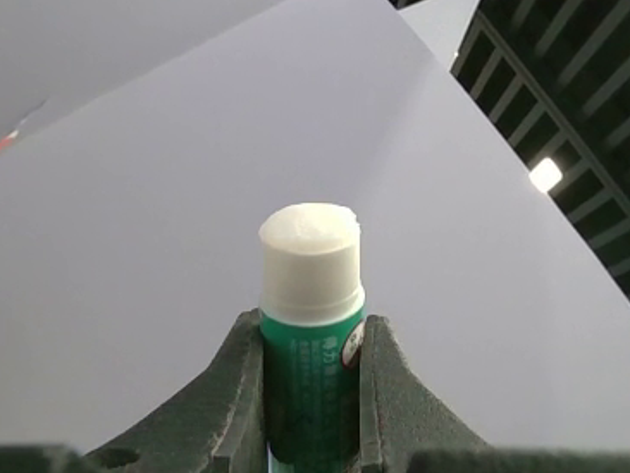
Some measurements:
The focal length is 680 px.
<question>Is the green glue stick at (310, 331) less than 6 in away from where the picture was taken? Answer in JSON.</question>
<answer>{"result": true}</answer>
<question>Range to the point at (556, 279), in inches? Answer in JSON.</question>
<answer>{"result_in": 33.7}</answer>
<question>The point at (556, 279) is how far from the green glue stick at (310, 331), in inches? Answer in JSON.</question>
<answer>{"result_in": 31.7}</answer>
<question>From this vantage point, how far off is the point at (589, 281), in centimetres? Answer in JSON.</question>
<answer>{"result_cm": 85.5}</answer>
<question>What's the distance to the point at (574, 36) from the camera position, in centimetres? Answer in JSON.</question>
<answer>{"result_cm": 250.0}</answer>
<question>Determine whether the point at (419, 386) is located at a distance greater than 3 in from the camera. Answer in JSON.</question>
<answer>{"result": true}</answer>
